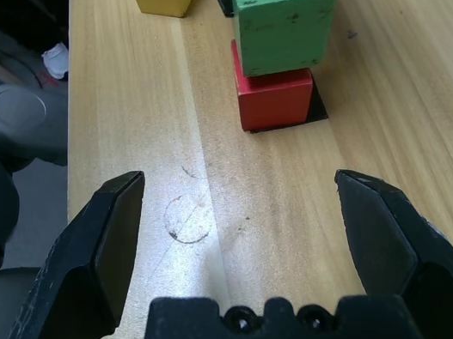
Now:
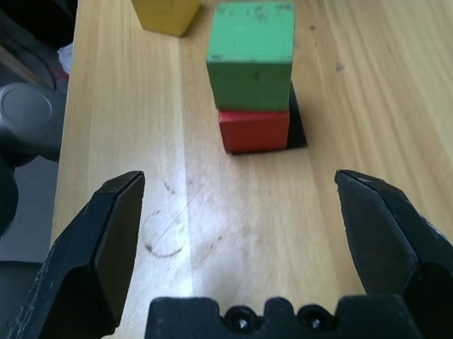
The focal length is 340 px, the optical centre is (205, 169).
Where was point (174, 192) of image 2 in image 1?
[193, 175]
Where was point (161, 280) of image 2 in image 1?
[190, 267]
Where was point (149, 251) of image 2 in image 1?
[175, 238]
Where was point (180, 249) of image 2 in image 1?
[206, 233]
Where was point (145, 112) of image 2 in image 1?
[153, 96]
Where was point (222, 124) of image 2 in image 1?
[241, 97]
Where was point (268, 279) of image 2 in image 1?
[304, 256]
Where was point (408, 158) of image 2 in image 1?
[435, 120]
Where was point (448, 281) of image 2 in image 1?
on the gripper
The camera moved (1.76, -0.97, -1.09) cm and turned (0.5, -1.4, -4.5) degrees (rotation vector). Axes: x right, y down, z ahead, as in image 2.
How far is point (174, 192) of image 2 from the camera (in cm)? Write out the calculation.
Same point in image 1: (193, 175)
Lens distortion: small
With the camera's turn undone = (193, 175) rotated by (-0.5, 1.4, 4.5) degrees = (201, 177)
Shift in x = 201 - 174 = 27 px
Pixels from centre = 201 - 205 = -4 px
Depth = (focal length * move right - pixels from centre * move ahead) / shift = (340 * 1.76 - (-4) * (-1.09)) / 27 = (598.4 - 4.36) / 27 = 594.04 / 27 = 22.0 cm
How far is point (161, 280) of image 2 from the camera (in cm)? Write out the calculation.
Same point in image 1: (190, 267)
Lens distortion: small
With the camera's turn undone = (190, 267) rotated by (-0.5, 1.4, 4.5) degrees = (191, 269)
Shift in x = 191 - 161 = 30 px
Pixels from centre = 191 - 205 = -14 px
Depth = (focal length * move right - pixels from centre * move ahead) / shift = (340 * 1.76 - (-14) * (-1.09)) / 30 = (598.4 - 15.26) / 30 = 583.14 / 30 = 19.4 cm
